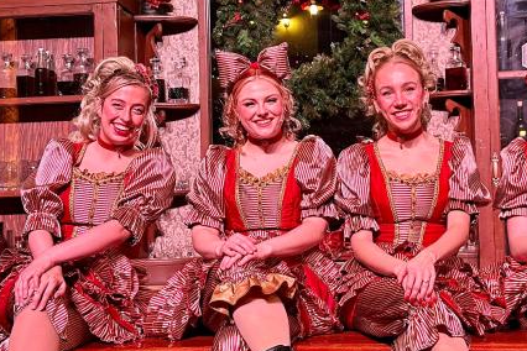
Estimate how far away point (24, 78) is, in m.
4.53
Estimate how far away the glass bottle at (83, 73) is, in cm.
442.6
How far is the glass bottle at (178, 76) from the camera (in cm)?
481.2
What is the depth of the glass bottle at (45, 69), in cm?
449.2
